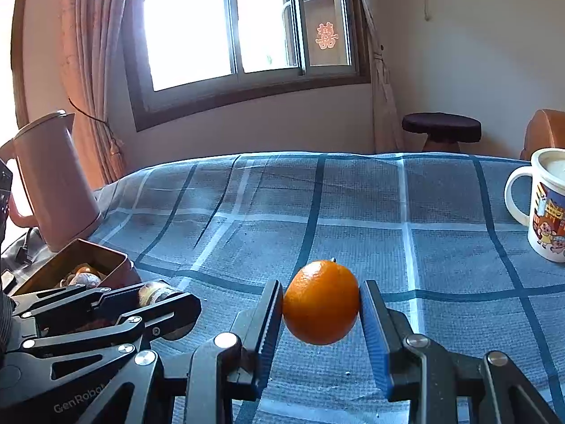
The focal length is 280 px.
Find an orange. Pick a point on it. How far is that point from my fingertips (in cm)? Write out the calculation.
Where the fingertips would meet: pixel (320, 292), depth ≈ 12.9 cm
Orange: pixel (321, 300), depth ≈ 11.0 cm
Forward = object depth − fingertip depth = 11.0 − 12.9 = -1.9 cm
Right of the fingertips ≈ 0.0 cm
Down from the fingertips ≈ -0.1 cm
Distance = √(forward² + right² + down²) = √((-1.9)² + 0.0² + (-0.1)²) = 1.9 cm
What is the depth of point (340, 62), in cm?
199.3
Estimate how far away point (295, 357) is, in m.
0.172
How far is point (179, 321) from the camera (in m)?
0.132
